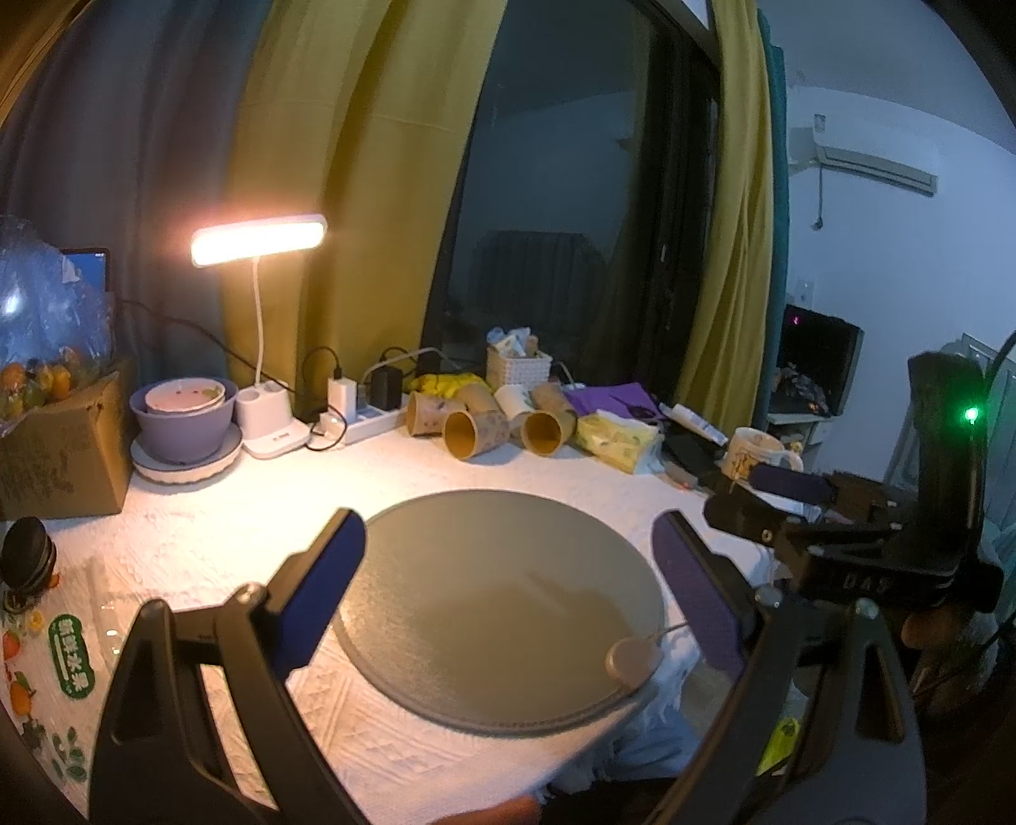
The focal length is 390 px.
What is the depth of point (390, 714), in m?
0.20
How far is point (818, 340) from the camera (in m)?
1.44
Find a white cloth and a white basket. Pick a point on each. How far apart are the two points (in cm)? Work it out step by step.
White cloth: at (185, 545), depth ≈ 27.3 cm
White basket: at (531, 374), depth ≈ 72.6 cm
Gap across the image ≈ 42.1 cm
Depth gap = 72.6 - 27.3 = 45.3 cm
Straight-line distance = sqrt(gap across the image^2 + depth gap^2) = sqrt(42.1^2 + 45.3^2) = 61.8 cm
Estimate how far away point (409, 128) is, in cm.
46.3
